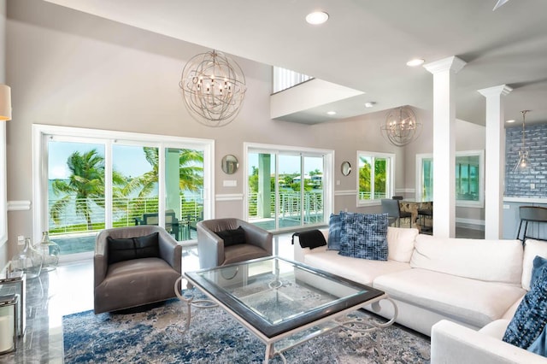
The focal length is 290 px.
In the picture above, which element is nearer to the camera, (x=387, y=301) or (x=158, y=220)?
(x=387, y=301)

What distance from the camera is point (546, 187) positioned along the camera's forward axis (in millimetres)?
6527

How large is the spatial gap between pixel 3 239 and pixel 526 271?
5318mm

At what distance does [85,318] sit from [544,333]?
3241 mm

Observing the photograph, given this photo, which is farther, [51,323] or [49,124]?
[49,124]

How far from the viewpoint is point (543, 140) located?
663cm

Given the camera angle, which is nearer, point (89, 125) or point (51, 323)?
point (51, 323)

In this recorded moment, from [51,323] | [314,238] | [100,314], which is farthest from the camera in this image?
[314,238]

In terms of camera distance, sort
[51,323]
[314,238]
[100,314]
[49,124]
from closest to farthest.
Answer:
[51,323], [100,314], [314,238], [49,124]

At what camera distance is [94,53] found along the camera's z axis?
4.46 metres

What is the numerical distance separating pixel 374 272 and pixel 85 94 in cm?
467

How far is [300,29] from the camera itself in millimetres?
2656

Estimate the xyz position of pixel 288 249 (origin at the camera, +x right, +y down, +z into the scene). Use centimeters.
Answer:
(27, 121, 524)

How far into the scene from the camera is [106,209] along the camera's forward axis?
4.70 metres

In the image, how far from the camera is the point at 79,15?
14.2 ft

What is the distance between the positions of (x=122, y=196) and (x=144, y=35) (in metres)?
2.73

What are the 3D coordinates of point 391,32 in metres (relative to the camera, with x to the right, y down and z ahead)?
(1.08, -1.38, 2.67)

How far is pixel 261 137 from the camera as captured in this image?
20.7ft

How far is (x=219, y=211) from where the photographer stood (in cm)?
576

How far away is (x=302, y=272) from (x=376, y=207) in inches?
268

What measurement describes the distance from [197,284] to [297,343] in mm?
868

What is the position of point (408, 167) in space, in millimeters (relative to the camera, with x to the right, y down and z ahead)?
(4326, -481, 9352)

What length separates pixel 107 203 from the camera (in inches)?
185
